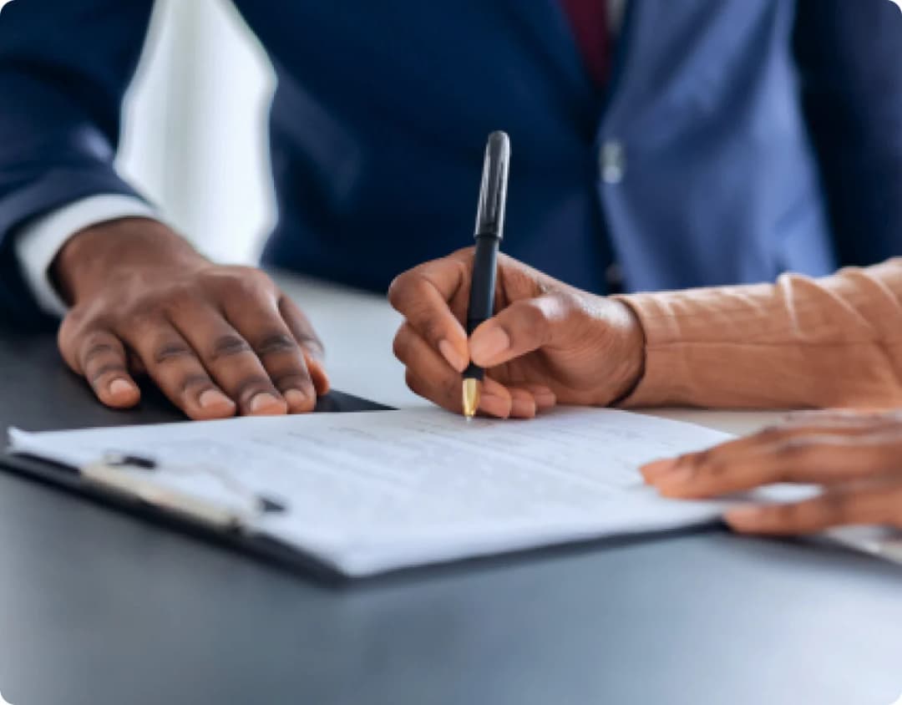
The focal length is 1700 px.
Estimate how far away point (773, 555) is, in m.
0.695
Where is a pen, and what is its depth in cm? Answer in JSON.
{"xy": [485, 254], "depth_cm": 90.0}
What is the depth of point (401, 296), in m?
0.909
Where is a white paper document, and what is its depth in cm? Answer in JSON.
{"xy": [416, 479], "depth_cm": 72.8}
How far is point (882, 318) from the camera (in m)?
0.963
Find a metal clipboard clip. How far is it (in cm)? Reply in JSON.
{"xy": [175, 499], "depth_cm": 69.1}
